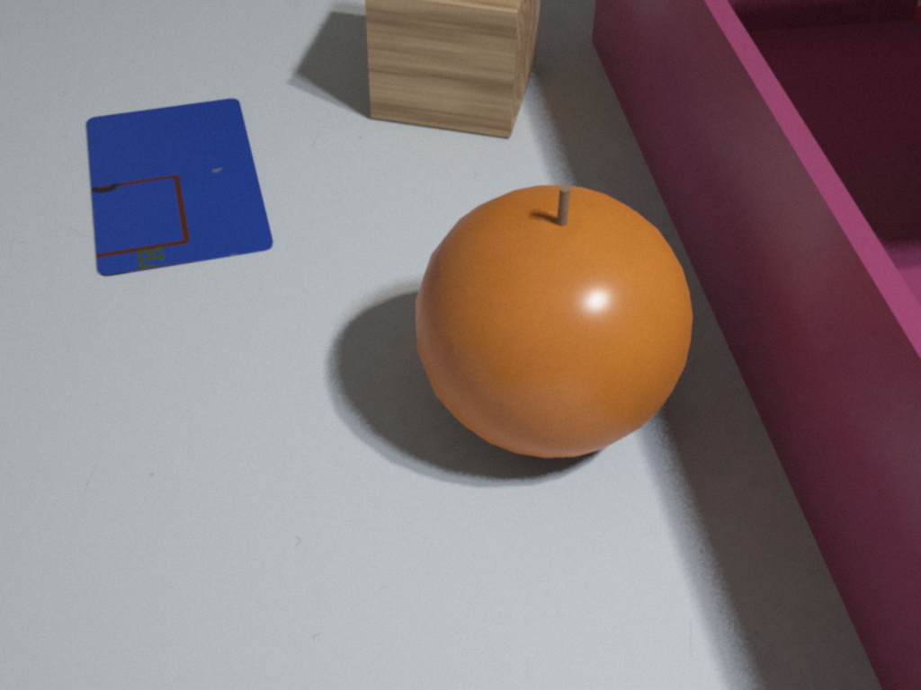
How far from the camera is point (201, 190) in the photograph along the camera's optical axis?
38.0cm

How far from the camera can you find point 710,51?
0.323 metres

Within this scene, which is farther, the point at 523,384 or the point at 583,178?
the point at 583,178

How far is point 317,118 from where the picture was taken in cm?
41.1

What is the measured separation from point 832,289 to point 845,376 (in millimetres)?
20

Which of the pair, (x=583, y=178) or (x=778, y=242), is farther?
(x=583, y=178)

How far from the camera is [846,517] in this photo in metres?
0.268

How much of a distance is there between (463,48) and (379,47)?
2.9cm

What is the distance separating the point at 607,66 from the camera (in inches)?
16.95

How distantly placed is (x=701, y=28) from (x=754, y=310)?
0.084 metres

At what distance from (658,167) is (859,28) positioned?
134 mm

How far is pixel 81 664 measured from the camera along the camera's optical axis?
26.0cm

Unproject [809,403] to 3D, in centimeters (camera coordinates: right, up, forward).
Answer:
(8.6, -1.4, 28.2)

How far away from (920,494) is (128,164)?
27.4 centimetres

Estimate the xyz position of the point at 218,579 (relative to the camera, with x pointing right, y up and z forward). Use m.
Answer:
(-0.058, -0.057, 0.276)

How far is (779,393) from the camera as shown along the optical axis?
0.984 feet

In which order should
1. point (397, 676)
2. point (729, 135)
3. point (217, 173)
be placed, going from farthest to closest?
point (217, 173) > point (729, 135) > point (397, 676)

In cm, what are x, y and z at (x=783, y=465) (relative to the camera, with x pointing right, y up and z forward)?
(8.5, -3.2, 30.2)

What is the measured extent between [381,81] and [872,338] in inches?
8.30

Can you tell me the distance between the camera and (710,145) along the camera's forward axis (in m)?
0.332

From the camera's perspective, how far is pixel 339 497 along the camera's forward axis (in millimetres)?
294

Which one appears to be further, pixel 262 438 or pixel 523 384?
pixel 262 438

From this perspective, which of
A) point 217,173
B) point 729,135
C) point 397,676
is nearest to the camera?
point 397,676
